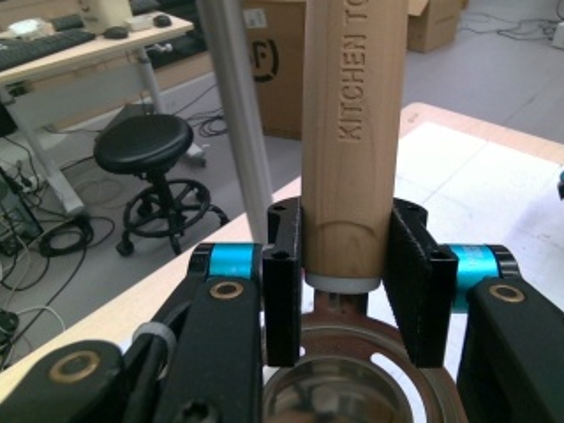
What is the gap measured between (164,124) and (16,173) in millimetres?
1041

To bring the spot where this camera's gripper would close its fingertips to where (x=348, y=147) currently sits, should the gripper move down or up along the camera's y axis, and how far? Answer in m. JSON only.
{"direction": "up", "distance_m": 0.021}

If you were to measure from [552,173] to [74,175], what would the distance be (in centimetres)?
199.2

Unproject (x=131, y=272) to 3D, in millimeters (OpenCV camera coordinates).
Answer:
(-541, 220, 1417)

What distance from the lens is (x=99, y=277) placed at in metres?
1.415

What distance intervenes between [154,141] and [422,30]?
7.417 feet

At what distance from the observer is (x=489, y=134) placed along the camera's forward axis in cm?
71.1

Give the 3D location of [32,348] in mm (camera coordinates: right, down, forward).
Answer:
(-766, 422, 1224)

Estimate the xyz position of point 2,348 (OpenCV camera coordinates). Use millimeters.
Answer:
(-842, 414, 1207)

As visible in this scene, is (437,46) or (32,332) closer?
(32,332)

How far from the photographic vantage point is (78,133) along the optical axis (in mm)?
2277

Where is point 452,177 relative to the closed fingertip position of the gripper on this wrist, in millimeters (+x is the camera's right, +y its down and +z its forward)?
(262, -64, 496)

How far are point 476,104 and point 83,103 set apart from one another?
2021 mm

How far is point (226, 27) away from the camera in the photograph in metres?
0.171

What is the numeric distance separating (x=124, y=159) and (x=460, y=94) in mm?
1894

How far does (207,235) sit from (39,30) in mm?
1010

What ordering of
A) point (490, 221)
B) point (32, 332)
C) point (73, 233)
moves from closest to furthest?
point (490, 221)
point (32, 332)
point (73, 233)

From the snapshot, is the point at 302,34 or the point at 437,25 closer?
the point at 302,34

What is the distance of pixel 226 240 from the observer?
0.569 metres

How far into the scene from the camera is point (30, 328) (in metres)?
1.278

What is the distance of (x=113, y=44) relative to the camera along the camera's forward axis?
1396mm

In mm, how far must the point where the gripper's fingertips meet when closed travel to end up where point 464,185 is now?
553

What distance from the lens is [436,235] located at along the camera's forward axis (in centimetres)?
51.7

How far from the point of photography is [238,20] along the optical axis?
173mm

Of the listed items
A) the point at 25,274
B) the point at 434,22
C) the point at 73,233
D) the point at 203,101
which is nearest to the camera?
the point at 25,274

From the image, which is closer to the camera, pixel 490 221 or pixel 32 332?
pixel 490 221

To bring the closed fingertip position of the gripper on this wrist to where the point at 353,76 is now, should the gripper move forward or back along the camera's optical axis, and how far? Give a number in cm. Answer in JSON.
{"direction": "back", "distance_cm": 3.4}
